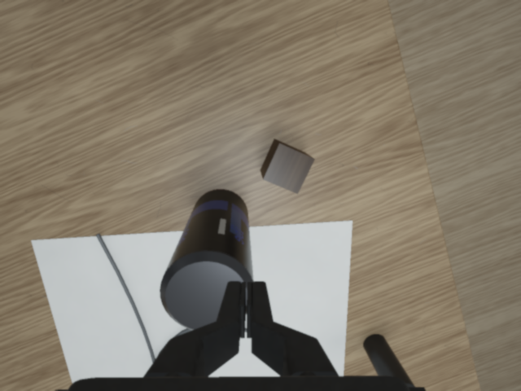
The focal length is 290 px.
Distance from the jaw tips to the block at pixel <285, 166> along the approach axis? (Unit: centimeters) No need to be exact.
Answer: The approach-axis offset between the TCP and the block at pixel <285, 166> is 13 cm.
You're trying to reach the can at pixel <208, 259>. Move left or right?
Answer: In the photo, the can at pixel <208, 259> is found to the left of the gripper.
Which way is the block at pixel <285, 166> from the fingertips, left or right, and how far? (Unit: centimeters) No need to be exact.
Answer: Measured sideways from the fingers, the position of the block at pixel <285, 166> is 3 cm right.
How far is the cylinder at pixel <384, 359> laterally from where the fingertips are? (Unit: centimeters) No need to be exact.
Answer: The sideways correction needed to align the end effector with the cylinder at pixel <384, 359> is 14 cm right.
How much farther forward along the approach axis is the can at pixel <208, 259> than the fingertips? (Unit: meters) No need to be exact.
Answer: The can at pixel <208, 259> lies ahead of the gripper tips, along the gripper axis, by 0.03 m.
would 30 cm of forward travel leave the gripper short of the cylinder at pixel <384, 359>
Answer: no
